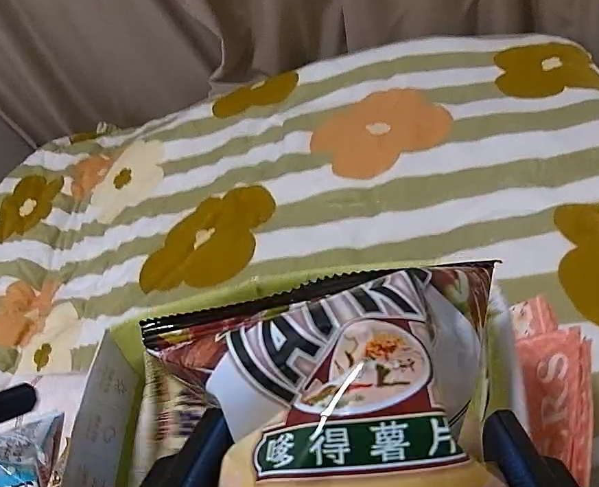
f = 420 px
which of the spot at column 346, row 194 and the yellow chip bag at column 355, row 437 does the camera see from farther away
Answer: the spot at column 346, row 194
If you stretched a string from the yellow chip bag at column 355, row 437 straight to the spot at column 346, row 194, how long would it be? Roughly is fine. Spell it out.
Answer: six hundred eighty-eight millimetres
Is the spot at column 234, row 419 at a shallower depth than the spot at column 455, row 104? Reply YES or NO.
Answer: YES
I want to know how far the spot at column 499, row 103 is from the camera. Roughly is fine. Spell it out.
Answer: seven hundred forty-seven millimetres
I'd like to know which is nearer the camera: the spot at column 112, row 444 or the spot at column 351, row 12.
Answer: the spot at column 112, row 444
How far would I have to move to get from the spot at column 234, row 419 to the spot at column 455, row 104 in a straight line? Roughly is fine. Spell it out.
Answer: eight hundred thirty-seven millimetres
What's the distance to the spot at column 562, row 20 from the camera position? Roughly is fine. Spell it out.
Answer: nine hundred ten millimetres
